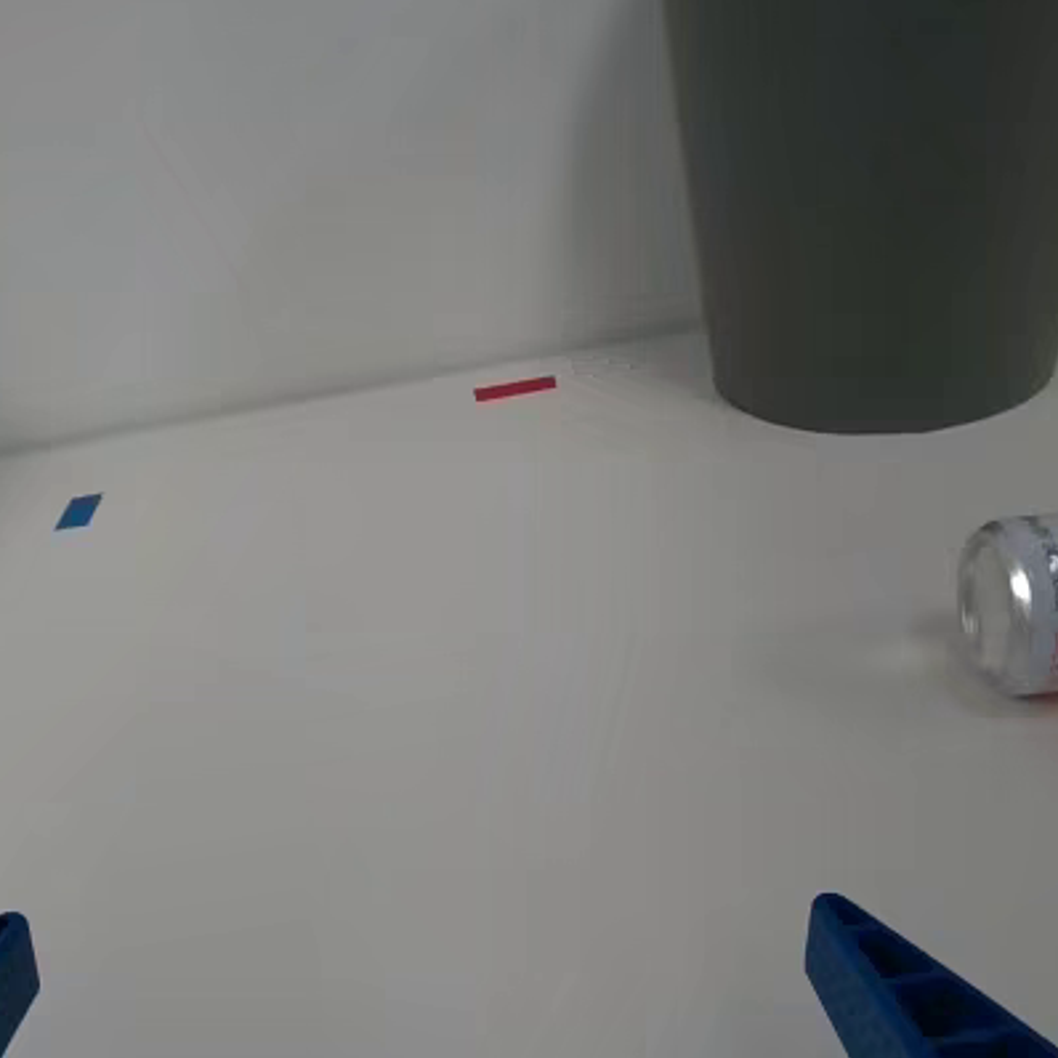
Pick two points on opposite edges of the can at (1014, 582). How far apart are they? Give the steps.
True size: about 5.3 cm
Endpoints: (1014, 517), (1014, 697)
Apparent size = 697 - 517 = 180 px
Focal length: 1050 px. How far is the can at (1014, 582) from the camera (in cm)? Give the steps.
Distance = focal length * true size / apparent size = 1050 * 5.3 / 180 = 30.9 cm
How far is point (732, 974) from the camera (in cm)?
25.6
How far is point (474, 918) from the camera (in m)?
0.28
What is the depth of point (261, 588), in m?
0.46
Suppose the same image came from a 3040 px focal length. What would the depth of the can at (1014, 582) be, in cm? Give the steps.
Distance = focal length * true size / apparent size = 3040 * 5.3 / 180 = 89.5 cm
